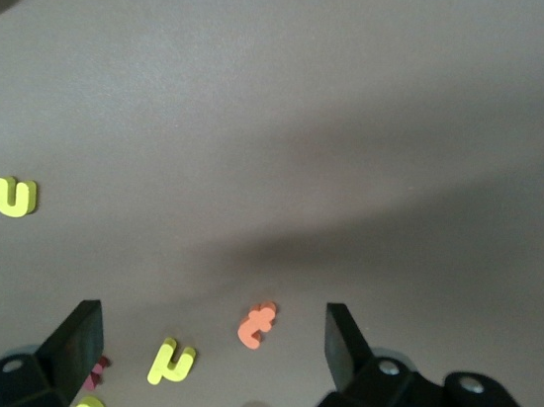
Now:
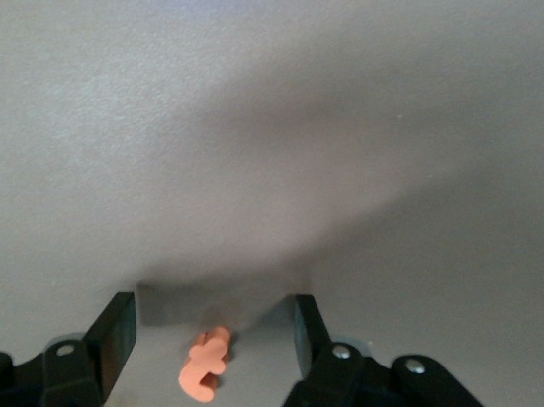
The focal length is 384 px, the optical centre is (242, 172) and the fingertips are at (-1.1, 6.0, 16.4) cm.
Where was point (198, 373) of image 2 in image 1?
[251, 329]
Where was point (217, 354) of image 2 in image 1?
[267, 318]
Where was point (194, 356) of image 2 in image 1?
[251, 317]
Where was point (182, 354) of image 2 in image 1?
[242, 315]
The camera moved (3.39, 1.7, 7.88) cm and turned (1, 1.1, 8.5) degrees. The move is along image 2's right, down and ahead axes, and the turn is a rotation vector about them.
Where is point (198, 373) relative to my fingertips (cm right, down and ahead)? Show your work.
Match in image 1: (251, 329)
Lens distortion: small
Without the rotation = (251, 329) rotated by (-1, -1.1, -8.5) degrees = (267, 334)
Parallax in x = 267 - 198 = 69 px
Pixels from centre = 267 - 242 = 25 px
Depth = (focal length * move right - pixels from centre * move ahead) / parallax = (384 * 3.39 - 25 * 7.88) / 69 = (1301.76 - 197) / 69 = 1104.76 / 69 = 16.0 cm
Right of the camera = (x - centre x) * depth / focal length = (198 - 242) * 16.0 / 384 = -1.8 cm
Down from the camera = (y - centre y) * depth / focal length = (373 - 172) * 16.0 / 384 = 8.4 cm
From the fingertips = (right, down, depth) - fingertips = (-1.8, 8.4, 16.0) - (-1.1, 6.0, 16.4) = (-0.7, 2.4, -0.4) cm
Would the fingertips close on that exact spot? no
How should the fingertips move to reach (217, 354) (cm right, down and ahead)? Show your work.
Match in image 1: (267, 318)
Lens distortion: small
Without the rotation = (267, 318) rotated by (-1, -1.1, -8.5) degrees = (282, 321)
Parallax in x = 282 - 217 = 65 px
Pixels from centre = 282 - 242 = 40 px
Depth = (focal length * move right - pixels from centre * move ahead) / parallax = (384 * 3.39 - 40 * 7.88) / 65 = (1301.76 - 315.2) / 65 = 986.56 / 65 = 15.2 cm
Right of the camera = (x - centre x) * depth / focal length = (217 - 242) * 15.2 / 384 = -1.0 cm
Down from the camera = (y - centre y) * depth / focal length = (354 - 172) * 15.2 / 384 = 7.2 cm
From the fingertips = (right, down, depth) - fingertips = (-1.0, 7.2, 15.2) - (-1.1, 6.0, 16.4) = (0.1, 1.2, -1.2) cm
Would the fingertips close on that exact spot? maybe
